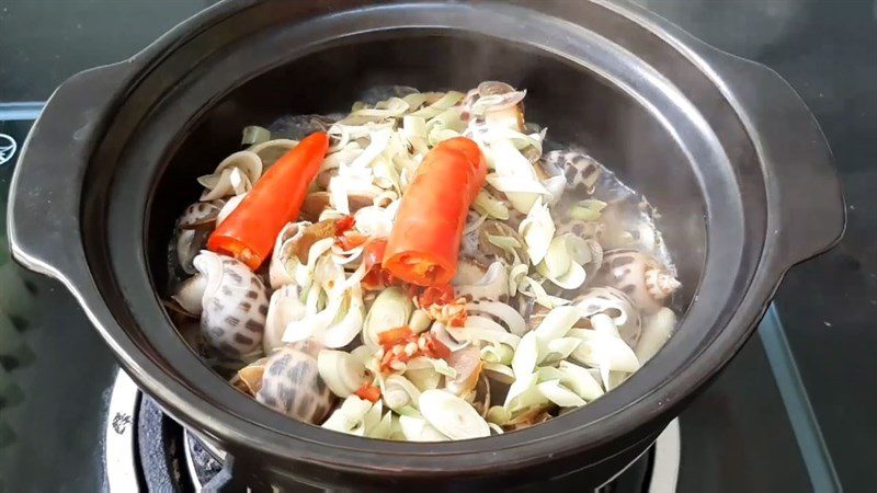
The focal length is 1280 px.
direct distance the pot handle near x=59, y=173–the spotted snail shell near x=231, y=306:
7 cm.
